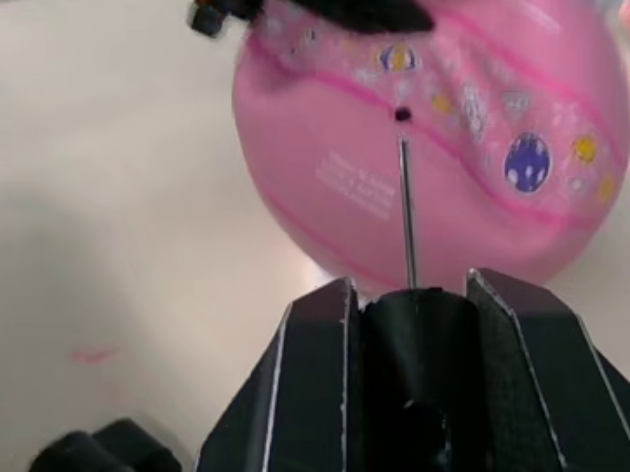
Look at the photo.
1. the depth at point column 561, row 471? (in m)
0.059
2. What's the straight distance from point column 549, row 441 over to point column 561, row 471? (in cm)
0.3
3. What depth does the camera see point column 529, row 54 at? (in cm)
24.8
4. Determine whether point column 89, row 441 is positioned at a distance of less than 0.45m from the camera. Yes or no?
yes
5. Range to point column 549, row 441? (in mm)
62
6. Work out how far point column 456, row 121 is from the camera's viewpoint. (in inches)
10.2
